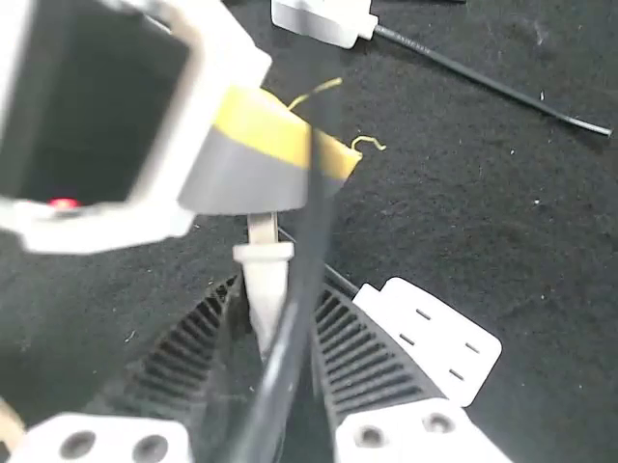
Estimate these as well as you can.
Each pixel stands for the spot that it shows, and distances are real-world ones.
How far apart, point to point, are the spot at pixel x=109, y=285 and the spot at pixel x=401, y=136? Roughly is fine. About 16 cm.
Which one's further back, the white outlet socket at pixel x=435, y=338 or the spot at pixel x=401, y=136? The spot at pixel x=401, y=136.
From this vantage point, how far off is the spot at pixel x=109, y=285? Roughly is fine. About 20 cm.
Distance of the white plug at pixel x=262, y=261 from the lens? Roughly is fine. About 12 cm.
What distance is the spot at pixel x=98, y=284 from the camera at? Roughly is fine. About 20 cm.
Please estimate how far the white plug at pixel x=262, y=261 lies from the white outlet socket at pixel x=435, y=338. Roughly is fine. About 9 cm.
the depth at the spot at pixel x=511, y=364? Roughly is fine. About 18 cm.
